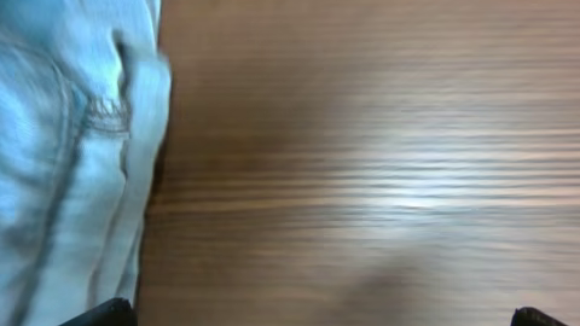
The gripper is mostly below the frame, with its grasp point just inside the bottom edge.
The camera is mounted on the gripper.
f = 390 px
The separation between the fingertips and the denim at (53, 73) measures 124 mm.
